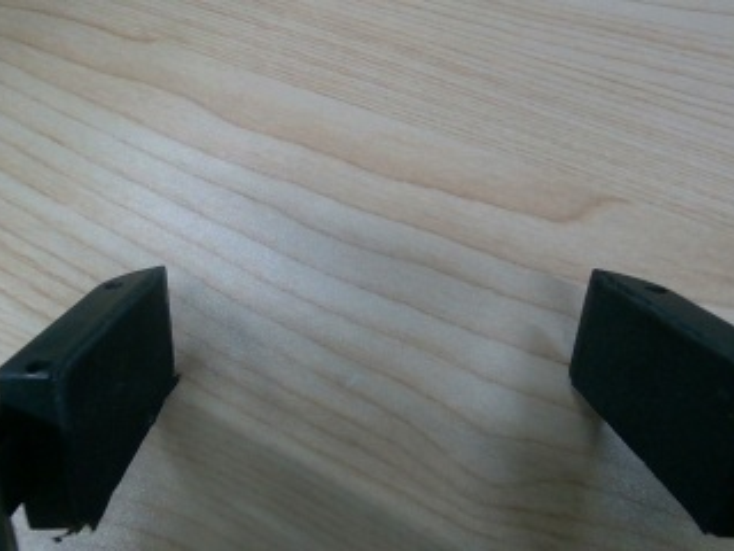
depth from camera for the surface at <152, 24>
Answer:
about 14.6 cm
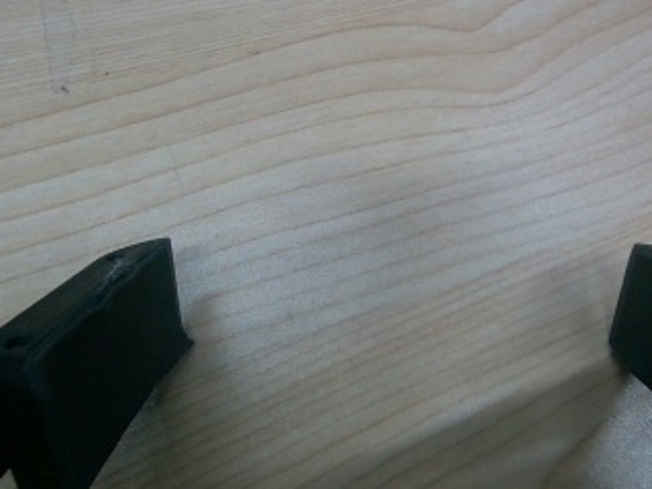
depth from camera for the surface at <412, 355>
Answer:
about 9.4 cm
